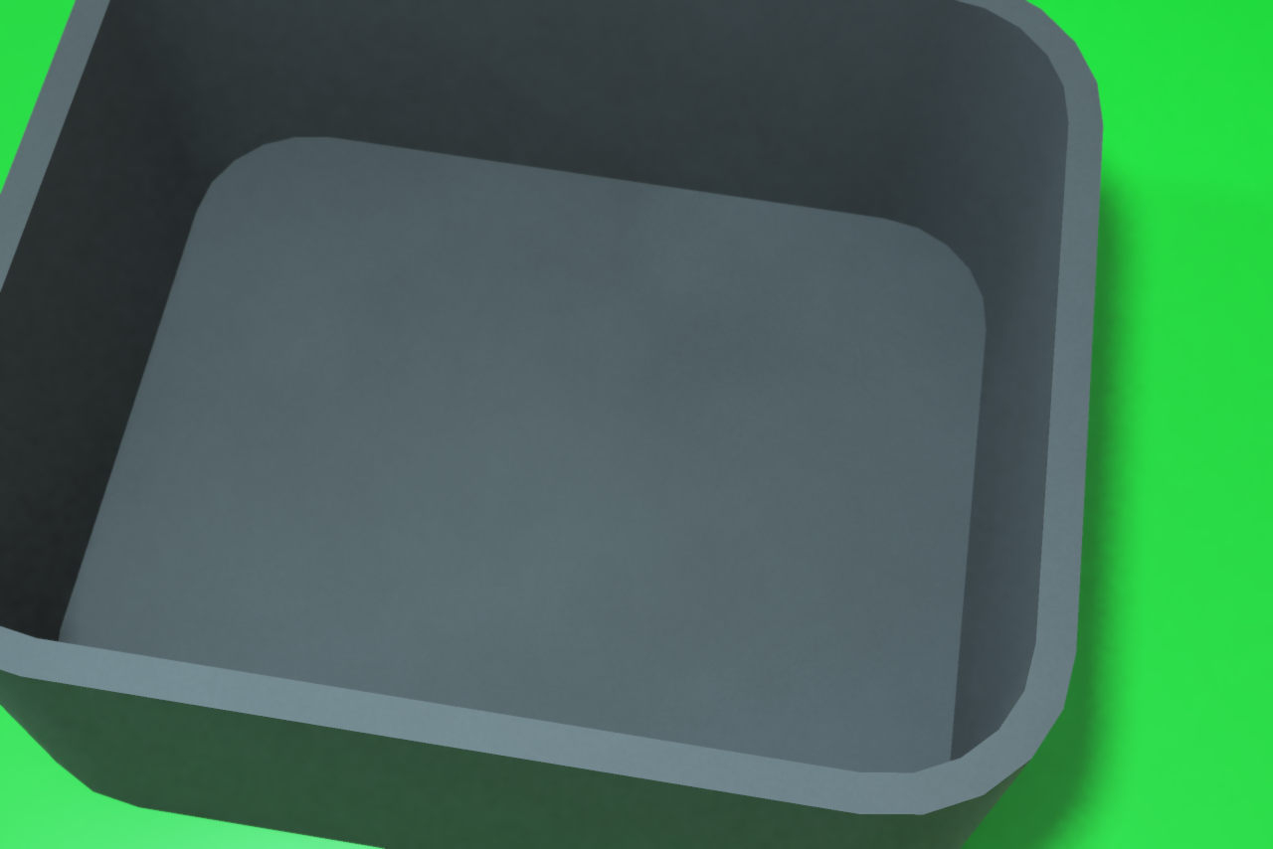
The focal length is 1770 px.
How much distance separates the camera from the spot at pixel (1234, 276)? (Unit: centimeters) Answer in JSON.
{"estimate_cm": 38.1}
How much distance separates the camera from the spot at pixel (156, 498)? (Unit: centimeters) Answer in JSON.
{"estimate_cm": 34.9}
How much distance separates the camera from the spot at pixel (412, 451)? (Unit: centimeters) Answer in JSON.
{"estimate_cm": 35.5}
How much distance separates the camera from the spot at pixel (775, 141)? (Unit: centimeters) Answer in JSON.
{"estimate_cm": 36.4}
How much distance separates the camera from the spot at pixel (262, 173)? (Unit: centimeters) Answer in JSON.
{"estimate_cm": 38.4}
